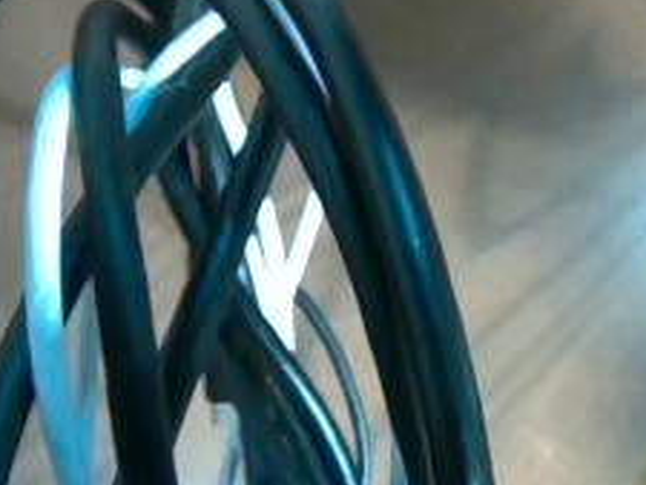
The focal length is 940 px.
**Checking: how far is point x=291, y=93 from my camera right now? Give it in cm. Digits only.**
9.6

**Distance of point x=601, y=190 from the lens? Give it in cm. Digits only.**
40.3

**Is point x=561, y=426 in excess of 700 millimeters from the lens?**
no

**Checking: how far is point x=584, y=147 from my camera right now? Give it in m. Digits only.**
0.402

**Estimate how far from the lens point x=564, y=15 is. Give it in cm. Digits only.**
40.8

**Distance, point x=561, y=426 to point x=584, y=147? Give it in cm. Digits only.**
12.3

